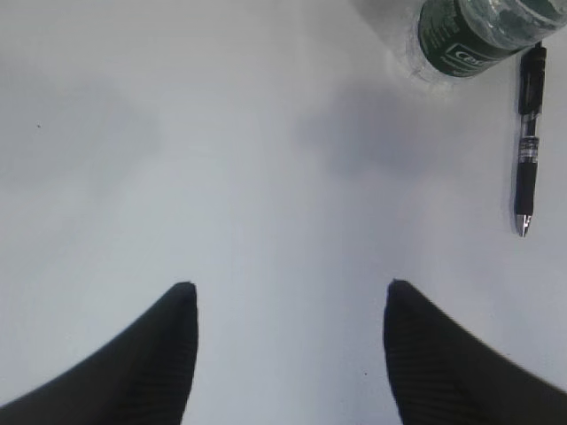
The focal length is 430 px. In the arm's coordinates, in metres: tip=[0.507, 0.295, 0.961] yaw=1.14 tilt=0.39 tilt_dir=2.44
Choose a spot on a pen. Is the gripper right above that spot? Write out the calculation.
Pen: at (532, 73)
Where the gripper would land: (258, 246)
Error right in the image ≈ 0.198 m
Error up in the image ≈ 0.127 m
Image right, in the arm's axes = (cos(yaw), sin(yaw)) = (cos(1.14), sin(1.14)) = (0.418, 0.909)
Image up, in the arm's axes = (-sin(yaw), cos(yaw)) = (-0.909, 0.418)
Move = error right × image right + error up × image up = 0.198 × (0.418, 0.909) + 0.127 × (-0.909, 0.418) = (-0.033, 0.233) m
Goal = tip + move = (0.507, 0.295) + (-0.033, 0.233) = (0.474, 0.528) m
Distance to move = √((-0.033)² + 0.233²) = 0.235 m
Lined up (within 0.02 m)? 0.235 ≥ 0.02, so no
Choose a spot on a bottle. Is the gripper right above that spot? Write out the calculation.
Bottle: at (459, 37)
Where the gripper would land: (258, 246)
Error right in the image ≈ 0.111 m
Error up in the image ≈ 0.127 m
Image right, in the arm's axes = (cos(yaw), sin(yaw)) = (cos(1.14), sin(1.14)) = (0.418, 0.909)
Image up, in the arm's axes = (-sin(yaw), cos(yaw)) = (-0.909, 0.418)
Move = error right × image right + error up × image up = 0.111 × (0.418, 0.909) + 0.127 × (-0.909, 0.418) = (-0.069, 0.154) m
Goal = tip + move = (0.507, 0.295) + (-0.069, 0.154) = (0.438, 0.449) m
Distance to move = √((-0.069)² + 0.154²) = 0.169 m
Lined up (within 0.02 m)? 0.169 ≥ 0.02, so no
